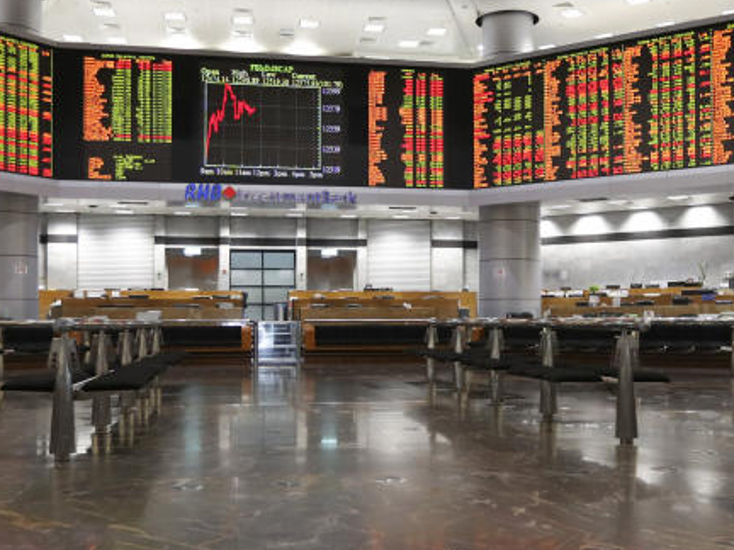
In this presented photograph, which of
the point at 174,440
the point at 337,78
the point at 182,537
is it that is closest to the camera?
the point at 182,537

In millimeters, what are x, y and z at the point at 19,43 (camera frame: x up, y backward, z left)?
(3515, -13514, 5232)

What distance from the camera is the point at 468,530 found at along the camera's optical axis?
367 cm

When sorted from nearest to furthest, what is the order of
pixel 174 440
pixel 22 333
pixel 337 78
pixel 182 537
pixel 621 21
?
1. pixel 182 537
2. pixel 174 440
3. pixel 22 333
4. pixel 337 78
5. pixel 621 21

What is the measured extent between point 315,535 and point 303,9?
1419 cm

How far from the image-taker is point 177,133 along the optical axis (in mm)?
14462

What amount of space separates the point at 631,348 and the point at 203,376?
271 inches

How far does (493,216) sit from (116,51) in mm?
6731

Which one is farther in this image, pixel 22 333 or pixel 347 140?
pixel 347 140

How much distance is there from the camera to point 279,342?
1607 centimetres

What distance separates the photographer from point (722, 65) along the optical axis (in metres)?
12.7

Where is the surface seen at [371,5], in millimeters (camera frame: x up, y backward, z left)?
(5008, -16312, -84)

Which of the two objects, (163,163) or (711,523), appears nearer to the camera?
(711,523)

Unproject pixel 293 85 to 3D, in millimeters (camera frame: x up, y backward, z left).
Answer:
(3128, -14628, 1207)

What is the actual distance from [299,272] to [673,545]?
2018cm

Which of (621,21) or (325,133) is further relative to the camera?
(621,21)

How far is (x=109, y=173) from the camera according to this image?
557 inches

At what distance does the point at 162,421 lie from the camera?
7044 mm

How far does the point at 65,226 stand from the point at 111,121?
28.9 feet

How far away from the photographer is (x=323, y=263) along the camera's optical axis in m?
23.5

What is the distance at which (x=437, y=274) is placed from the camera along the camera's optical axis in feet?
79.0

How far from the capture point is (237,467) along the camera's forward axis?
16.7 feet

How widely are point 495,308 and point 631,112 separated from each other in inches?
159
